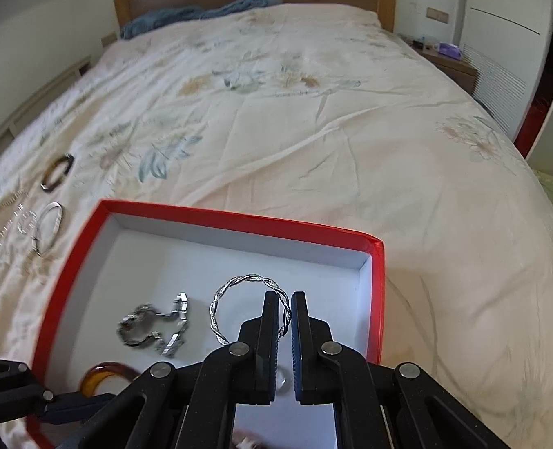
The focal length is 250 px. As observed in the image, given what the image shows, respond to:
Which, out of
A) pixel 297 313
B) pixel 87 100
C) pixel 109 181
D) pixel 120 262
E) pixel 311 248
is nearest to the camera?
pixel 297 313

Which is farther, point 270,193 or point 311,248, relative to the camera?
point 270,193

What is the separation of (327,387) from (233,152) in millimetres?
211

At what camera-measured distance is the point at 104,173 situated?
9.85 inches

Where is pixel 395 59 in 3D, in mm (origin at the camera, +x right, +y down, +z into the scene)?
(287, -410, 470)

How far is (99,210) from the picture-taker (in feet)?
0.533

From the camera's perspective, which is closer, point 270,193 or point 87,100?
point 270,193

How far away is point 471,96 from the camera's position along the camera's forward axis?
1.034 meters

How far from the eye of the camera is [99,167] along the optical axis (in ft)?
0.855

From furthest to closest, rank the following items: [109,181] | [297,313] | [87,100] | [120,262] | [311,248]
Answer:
[87,100] > [109,181] > [120,262] > [311,248] > [297,313]

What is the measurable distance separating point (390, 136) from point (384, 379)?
22.8cm

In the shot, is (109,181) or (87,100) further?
(87,100)

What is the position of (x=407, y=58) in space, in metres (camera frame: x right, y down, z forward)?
(0.339, -0.444, 0.491)

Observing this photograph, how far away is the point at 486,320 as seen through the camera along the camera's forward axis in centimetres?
11.3

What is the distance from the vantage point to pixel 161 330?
142 mm

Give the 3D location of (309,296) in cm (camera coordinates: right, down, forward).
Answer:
(2.0, 4.5, 15.1)

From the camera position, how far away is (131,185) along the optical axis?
0.224m

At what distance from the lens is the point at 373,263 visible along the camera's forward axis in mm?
132

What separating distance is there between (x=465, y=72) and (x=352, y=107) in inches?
56.16

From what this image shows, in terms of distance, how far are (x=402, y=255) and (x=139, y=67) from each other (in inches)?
33.43

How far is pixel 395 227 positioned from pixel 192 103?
32.0 centimetres

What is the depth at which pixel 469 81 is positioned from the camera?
977 mm

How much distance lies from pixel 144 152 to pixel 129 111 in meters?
0.200
